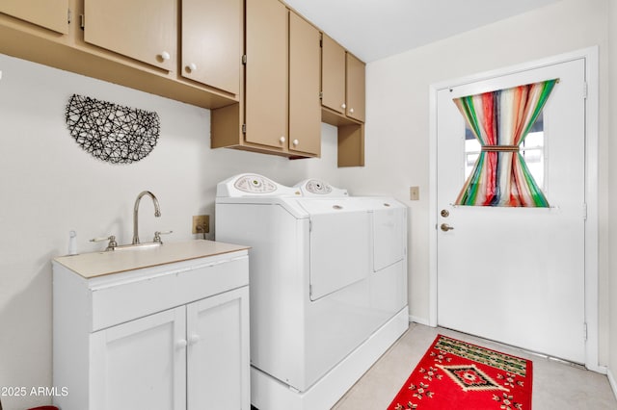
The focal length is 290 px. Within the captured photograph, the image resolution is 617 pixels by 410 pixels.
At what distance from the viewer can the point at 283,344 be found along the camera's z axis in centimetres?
156

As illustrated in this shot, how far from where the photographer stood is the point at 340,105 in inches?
104

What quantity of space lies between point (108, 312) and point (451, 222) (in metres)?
2.48

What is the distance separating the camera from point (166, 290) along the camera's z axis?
1.18 m

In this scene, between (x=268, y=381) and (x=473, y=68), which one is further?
(x=473, y=68)

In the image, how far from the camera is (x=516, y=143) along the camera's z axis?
2242 mm

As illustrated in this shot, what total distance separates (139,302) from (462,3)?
2.66m

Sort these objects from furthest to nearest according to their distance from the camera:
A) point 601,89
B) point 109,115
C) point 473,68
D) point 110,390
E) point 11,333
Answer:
point 473,68, point 601,89, point 109,115, point 11,333, point 110,390

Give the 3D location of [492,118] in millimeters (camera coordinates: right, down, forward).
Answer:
(1464, -688, 2352)

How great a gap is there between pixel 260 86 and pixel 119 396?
68.6 inches

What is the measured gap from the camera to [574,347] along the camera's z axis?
207cm

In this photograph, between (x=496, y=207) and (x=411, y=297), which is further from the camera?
(x=411, y=297)

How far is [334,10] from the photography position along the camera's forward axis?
2.15m

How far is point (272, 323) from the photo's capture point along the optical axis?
1.60 metres

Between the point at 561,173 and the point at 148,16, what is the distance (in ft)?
8.90

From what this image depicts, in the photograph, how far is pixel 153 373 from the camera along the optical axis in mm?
1154

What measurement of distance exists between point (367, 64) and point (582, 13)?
1.62 metres

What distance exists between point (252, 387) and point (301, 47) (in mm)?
2325

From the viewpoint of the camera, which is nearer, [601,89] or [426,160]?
[601,89]

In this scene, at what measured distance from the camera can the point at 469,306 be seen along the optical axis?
2.49 m

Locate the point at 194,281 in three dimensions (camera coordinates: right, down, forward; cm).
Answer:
(-49, 33, 128)

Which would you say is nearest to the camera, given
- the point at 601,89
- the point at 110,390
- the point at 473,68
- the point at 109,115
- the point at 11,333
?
the point at 110,390

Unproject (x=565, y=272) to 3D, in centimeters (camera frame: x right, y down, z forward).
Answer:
(182, 48, 208)
